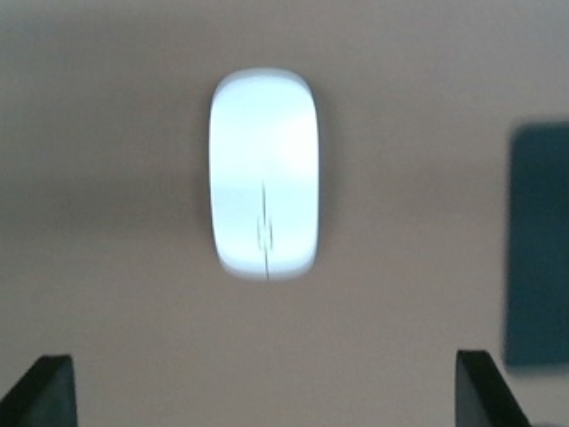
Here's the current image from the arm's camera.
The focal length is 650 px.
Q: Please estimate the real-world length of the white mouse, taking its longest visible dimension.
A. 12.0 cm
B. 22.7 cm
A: A
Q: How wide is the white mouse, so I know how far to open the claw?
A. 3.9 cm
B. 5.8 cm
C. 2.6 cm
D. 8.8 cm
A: B
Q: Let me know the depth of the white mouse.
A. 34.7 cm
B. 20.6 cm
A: A
